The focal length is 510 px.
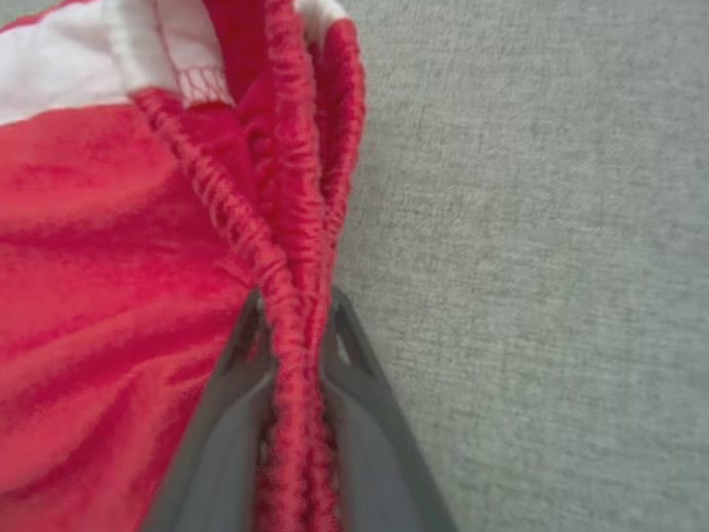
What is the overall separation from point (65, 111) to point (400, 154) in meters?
0.091

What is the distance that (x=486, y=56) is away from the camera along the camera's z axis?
0.474ft

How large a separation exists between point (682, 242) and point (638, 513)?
0.183ft

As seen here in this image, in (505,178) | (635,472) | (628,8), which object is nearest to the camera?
(635,472)

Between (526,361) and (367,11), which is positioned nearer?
(526,361)

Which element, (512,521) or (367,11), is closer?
(512,521)

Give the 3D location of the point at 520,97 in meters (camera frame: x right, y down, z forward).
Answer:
(0.042, -0.043, 0.137)

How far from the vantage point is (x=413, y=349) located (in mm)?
112

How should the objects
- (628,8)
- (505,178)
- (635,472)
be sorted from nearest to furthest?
(635,472), (505,178), (628,8)

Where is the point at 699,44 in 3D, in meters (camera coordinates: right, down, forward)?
(0.088, -0.057, 0.140)

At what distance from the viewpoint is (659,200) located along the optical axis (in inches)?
4.76

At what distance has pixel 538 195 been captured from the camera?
0.408 feet

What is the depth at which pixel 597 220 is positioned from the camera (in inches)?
4.73

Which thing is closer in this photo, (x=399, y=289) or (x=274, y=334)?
(x=274, y=334)

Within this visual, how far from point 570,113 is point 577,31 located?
0.098 feet

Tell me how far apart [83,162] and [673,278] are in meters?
0.137

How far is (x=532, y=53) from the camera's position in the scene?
143 mm

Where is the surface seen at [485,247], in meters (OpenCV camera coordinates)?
(0.029, -0.004, 0.120)

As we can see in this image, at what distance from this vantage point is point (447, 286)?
11.7 centimetres

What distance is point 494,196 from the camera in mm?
125

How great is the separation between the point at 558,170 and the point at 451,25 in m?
0.058

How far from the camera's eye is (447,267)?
0.119 meters

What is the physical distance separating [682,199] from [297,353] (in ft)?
0.308
